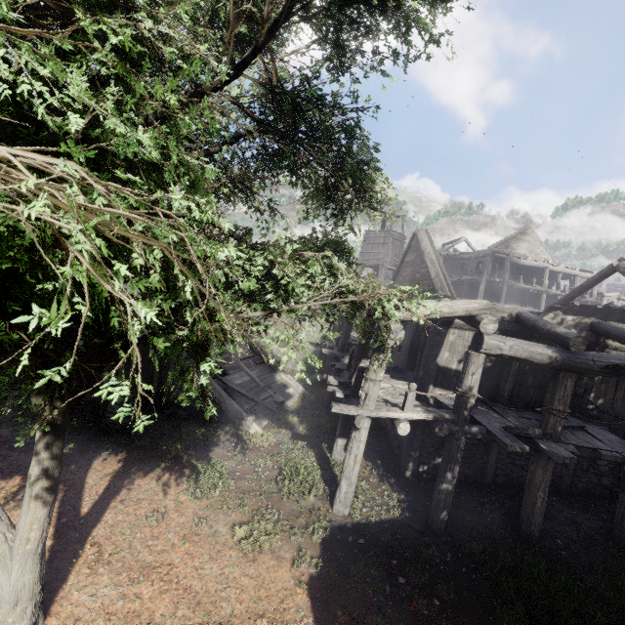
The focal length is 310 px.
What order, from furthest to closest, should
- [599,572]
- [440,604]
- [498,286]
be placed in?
[498,286] > [599,572] > [440,604]

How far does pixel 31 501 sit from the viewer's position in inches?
179

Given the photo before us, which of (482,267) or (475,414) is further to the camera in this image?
(482,267)

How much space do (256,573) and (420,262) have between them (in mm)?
11562

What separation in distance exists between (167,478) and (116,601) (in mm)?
3426

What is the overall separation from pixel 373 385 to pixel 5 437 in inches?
464

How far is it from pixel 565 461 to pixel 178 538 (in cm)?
866

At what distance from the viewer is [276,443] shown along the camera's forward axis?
11.3m

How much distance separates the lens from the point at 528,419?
8852 millimetres

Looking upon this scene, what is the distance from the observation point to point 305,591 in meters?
5.95

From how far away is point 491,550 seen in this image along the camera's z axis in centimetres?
725

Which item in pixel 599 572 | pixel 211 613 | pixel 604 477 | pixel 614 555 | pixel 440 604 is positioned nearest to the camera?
pixel 211 613

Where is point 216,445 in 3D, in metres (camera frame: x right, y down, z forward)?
(-3.31, 4.59, 10.75)

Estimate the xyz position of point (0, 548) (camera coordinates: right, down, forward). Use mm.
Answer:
(-4505, 3405, 4512)

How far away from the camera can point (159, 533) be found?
6938mm

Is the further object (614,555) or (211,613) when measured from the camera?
(614,555)

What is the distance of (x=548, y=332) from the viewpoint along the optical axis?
8.38 metres

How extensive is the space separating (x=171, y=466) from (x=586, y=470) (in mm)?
12944

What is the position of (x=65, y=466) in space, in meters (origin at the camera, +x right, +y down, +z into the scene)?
(-7.03, 4.38, 8.91)

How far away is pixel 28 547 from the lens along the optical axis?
460 cm

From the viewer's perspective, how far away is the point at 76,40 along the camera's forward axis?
2.13 metres

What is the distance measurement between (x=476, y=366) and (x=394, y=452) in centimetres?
520

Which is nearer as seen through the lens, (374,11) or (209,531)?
(374,11)
